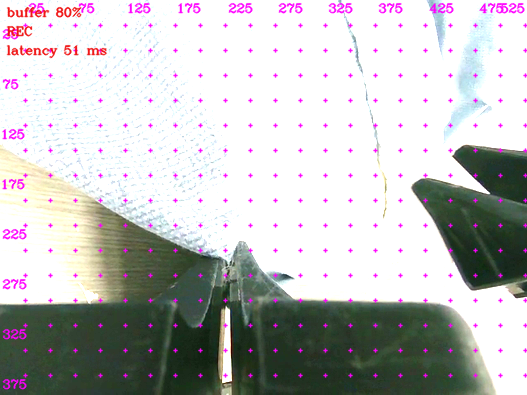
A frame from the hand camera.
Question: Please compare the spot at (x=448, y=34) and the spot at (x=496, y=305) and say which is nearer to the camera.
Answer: The spot at (x=448, y=34).

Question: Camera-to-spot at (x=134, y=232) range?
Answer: 10.4 in.

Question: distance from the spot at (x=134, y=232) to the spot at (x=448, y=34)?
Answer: 12.9 in.

